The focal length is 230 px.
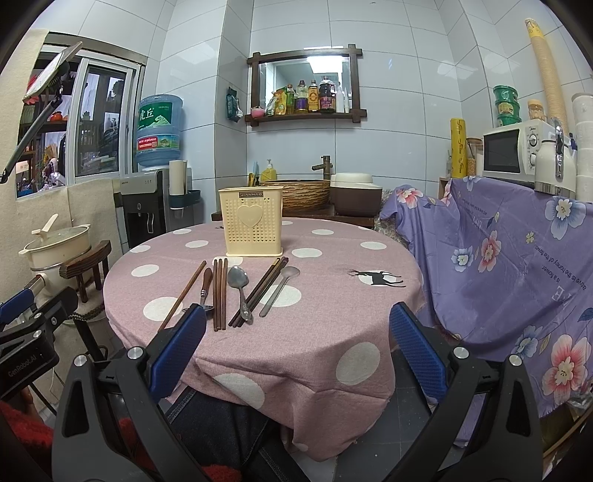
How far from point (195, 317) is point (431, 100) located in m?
1.635

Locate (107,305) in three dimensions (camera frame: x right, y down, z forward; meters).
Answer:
(-0.323, 0.112, 0.275)

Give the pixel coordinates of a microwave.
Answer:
(515,152)

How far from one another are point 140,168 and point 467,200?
5.726ft

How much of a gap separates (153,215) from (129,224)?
21.2cm

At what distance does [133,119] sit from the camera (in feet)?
3.123

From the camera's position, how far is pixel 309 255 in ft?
1.726

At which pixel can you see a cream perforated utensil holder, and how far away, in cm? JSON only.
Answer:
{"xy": [251, 221], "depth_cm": 49.1}

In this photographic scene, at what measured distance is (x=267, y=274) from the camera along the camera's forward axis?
1.353 ft

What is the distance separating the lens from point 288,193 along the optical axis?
3.362 ft

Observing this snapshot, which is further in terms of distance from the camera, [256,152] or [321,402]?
[256,152]

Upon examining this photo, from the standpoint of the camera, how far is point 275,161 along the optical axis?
142.3cm

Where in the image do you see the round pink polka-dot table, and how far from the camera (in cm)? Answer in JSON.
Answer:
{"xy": [334, 297], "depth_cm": 34.4}

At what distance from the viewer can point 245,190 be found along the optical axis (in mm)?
469

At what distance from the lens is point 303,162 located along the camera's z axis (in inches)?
54.62

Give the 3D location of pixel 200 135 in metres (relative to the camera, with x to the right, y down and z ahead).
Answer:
(-0.524, -0.564, 1.063)

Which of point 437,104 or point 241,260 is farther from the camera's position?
point 437,104

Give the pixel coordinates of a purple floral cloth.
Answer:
(500, 260)

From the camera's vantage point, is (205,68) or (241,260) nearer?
(241,260)

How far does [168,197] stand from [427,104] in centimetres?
160.3

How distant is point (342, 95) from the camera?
1.142m
